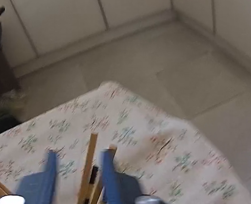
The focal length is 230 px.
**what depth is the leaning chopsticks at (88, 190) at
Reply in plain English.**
From the lens, the leaning chopsticks at (88, 190) is about 239 mm away.

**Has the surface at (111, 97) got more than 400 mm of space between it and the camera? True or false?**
true

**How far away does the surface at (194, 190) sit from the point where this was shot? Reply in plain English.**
The surface at (194, 190) sits 347 mm from the camera.

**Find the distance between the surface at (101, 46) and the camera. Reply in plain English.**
The surface at (101, 46) sits 1278 mm from the camera.

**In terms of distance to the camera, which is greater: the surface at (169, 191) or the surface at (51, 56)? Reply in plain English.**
Ranking the surface at (169, 191) and the surface at (51, 56) by depth, the farther comes out as the surface at (51, 56).

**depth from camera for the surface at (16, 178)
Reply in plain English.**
In this image, the depth of the surface at (16, 178) is roughly 418 mm.

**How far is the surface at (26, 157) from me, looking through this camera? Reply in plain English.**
The depth of the surface at (26, 157) is 454 mm.

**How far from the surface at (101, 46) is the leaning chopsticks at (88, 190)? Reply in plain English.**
As the crow flies, the leaning chopsticks at (88, 190) to the surface at (101, 46) is 1120 mm.

